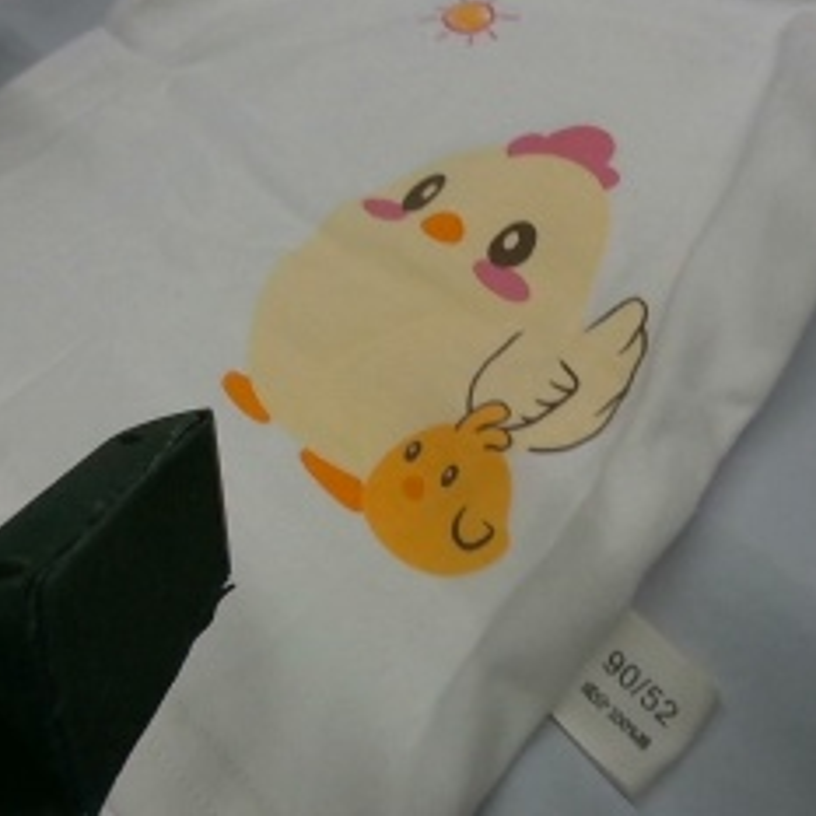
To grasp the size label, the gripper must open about 0.7 inches.
